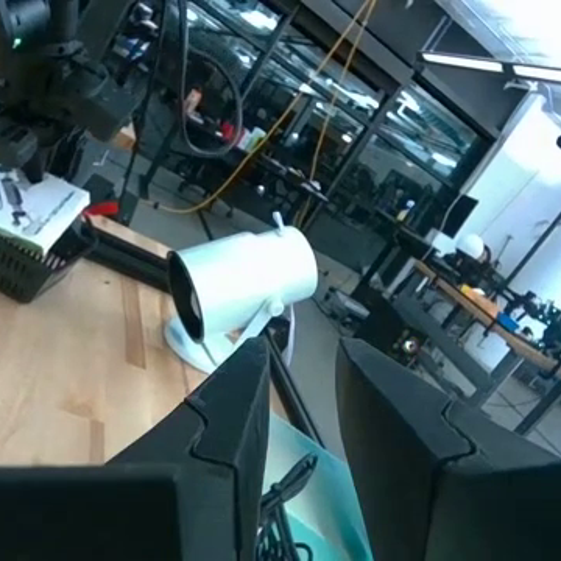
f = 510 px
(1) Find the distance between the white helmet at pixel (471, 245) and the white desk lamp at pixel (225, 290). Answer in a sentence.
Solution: In the real scene, the white helmet at pixel (471, 245) and the white desk lamp at pixel (225, 290) are separated by 329.0 cm, point to point.
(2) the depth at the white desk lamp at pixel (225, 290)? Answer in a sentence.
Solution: From the look of it, the white desk lamp at pixel (225, 290) is 53.6 cm from the camera.
